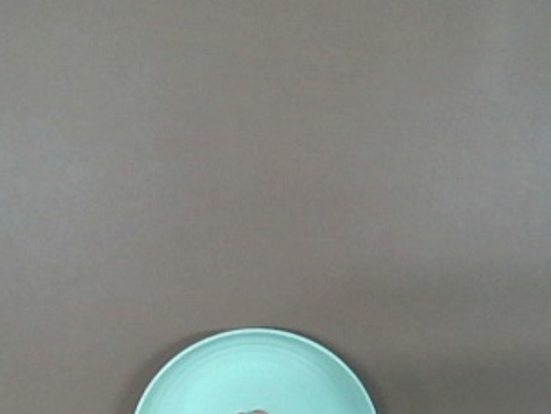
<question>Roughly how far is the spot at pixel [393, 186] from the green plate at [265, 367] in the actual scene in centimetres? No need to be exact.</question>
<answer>18</answer>
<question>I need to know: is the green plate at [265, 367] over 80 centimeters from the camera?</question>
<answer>no</answer>
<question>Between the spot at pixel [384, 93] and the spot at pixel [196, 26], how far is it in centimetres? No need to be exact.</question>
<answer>16</answer>
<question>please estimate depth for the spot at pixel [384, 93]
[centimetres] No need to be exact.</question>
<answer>58</answer>
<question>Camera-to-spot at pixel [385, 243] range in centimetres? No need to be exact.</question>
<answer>58</answer>
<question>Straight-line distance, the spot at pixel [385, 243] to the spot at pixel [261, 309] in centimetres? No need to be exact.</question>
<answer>11</answer>
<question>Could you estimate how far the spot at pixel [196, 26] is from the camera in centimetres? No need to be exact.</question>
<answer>57</answer>
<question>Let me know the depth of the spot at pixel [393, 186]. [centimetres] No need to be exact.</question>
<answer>58</answer>
